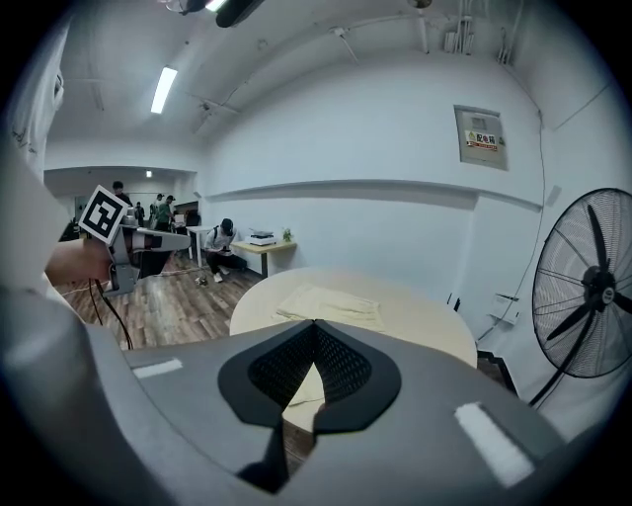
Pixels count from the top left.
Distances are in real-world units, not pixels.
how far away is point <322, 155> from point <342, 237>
0.8 meters
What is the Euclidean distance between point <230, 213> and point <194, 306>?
1.8 meters
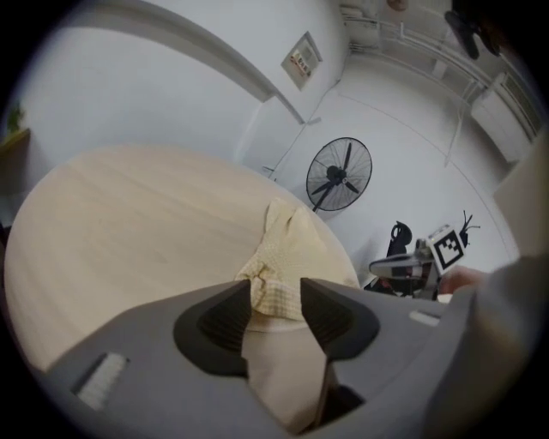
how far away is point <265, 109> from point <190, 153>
1.0 meters
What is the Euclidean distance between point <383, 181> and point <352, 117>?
0.9 meters
